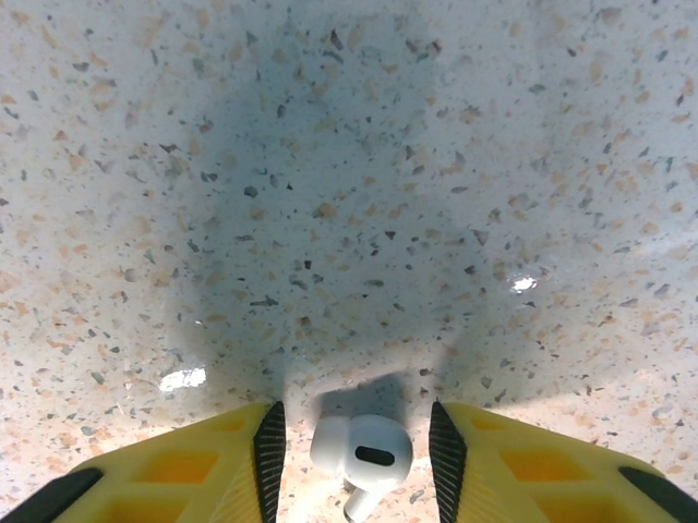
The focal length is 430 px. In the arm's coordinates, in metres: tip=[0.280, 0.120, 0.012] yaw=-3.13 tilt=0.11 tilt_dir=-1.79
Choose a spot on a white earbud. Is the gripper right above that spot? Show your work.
White earbud: at (362, 449)
Going straight down, the gripper lands at: (356, 424)
Gap right in the image ≈ 0.001 m
Gap up in the image ≈ -0.001 m
Image right, in the arm's axes = (cos(yaw), sin(yaw)) = (cos(-3.13), sin(-3.13)) = (-1.000, -0.012)
Image up, in the arm's axes = (-sin(yaw), cos(yaw)) = (0.012, -1.000)
Move = gap right · image right + gap up · image up = 0.001 · (-1.000, -0.012) + (-0.001) · (0.012, -1.000) = (-0.001, 0.001) m
Target = tip + move = (0.280, 0.120) + (-0.001, 0.001) = (0.279, 0.121) m
Distance to move = √((-0.001)² + 0.001²) = 0.001 m
Lined up (within 0.02 m)? 0.001 < 0.02, so yes
